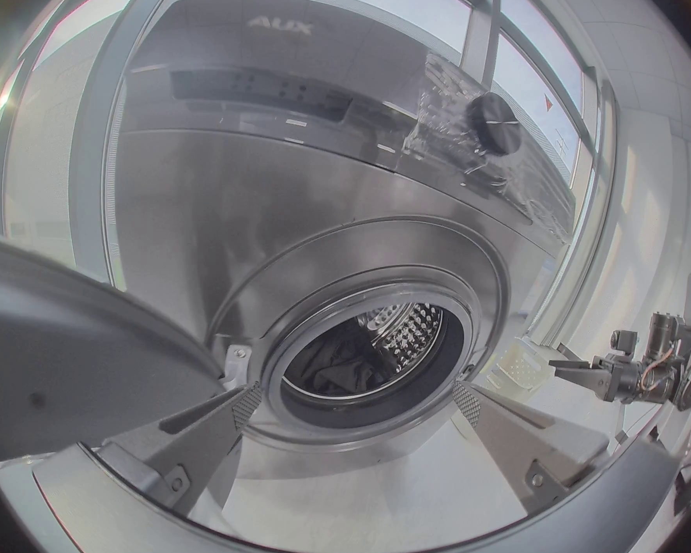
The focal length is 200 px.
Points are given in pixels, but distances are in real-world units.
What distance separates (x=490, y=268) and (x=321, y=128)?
22.9 centimetres

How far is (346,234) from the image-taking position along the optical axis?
15.1 cm

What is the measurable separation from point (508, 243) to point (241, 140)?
277 millimetres

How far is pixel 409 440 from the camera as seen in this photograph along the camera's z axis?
16.49 inches

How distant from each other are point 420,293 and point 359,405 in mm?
306

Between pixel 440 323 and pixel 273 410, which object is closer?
pixel 273 410

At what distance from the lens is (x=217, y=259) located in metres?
0.13

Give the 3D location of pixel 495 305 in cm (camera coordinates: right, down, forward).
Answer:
(21.7, 4.0, 24.9)

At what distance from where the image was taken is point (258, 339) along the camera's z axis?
0.18 meters

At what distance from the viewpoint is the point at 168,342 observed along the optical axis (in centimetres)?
9.2

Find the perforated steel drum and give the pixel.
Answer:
(403,332)

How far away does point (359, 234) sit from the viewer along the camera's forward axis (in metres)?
0.15

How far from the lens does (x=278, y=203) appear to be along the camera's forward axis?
12.8 centimetres

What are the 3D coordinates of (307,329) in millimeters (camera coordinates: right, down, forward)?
(-36, 50, 184)

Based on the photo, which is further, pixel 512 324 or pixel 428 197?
pixel 512 324

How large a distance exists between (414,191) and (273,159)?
103 mm

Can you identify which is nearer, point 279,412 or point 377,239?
point 377,239

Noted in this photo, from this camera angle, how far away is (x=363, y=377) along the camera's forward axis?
1.384 ft
